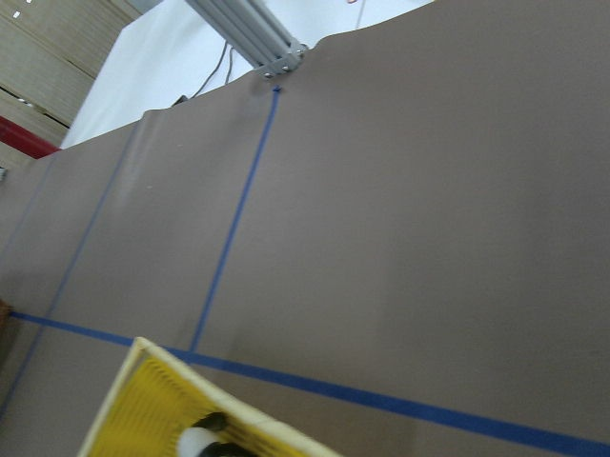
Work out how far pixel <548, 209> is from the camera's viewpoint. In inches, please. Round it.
Maybe 12 inches.
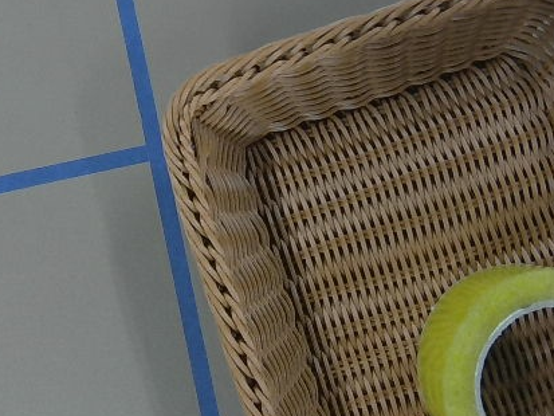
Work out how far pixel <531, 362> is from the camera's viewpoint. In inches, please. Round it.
Maybe 14 inches.
